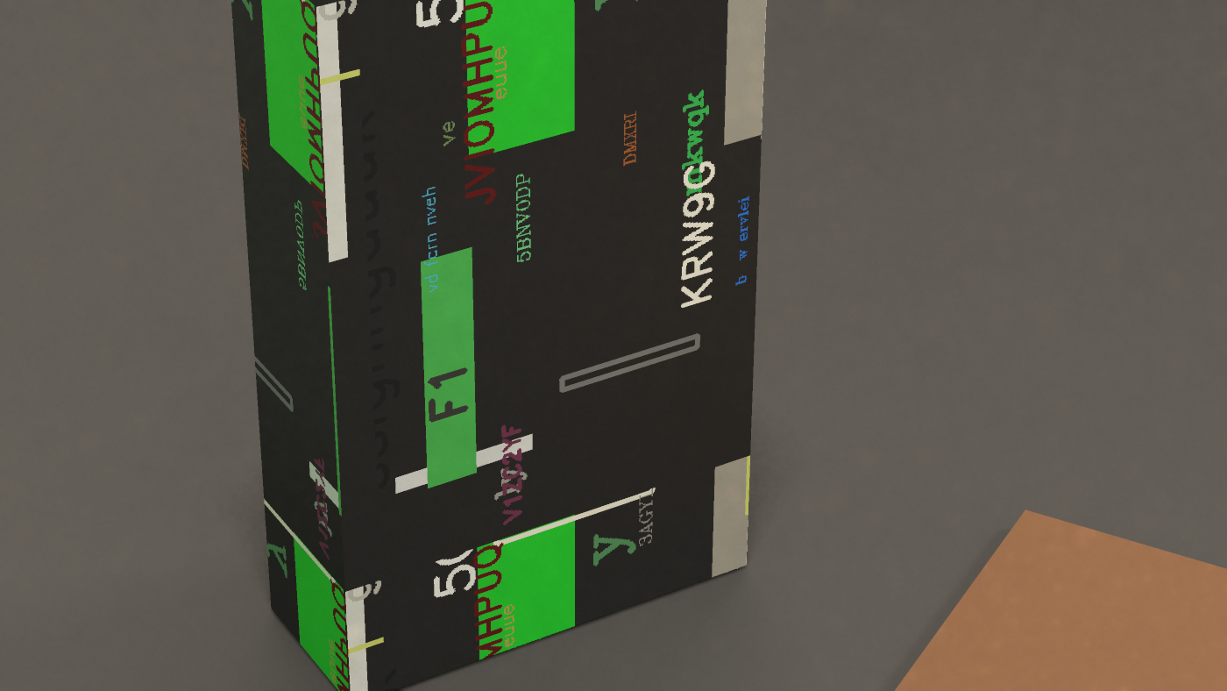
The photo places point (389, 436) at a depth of 59.6 centimeters.
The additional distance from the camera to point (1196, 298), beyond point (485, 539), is 13.8 centimeters.
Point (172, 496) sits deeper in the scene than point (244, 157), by 9.4 centimeters.
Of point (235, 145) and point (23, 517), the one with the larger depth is point (235, 145).
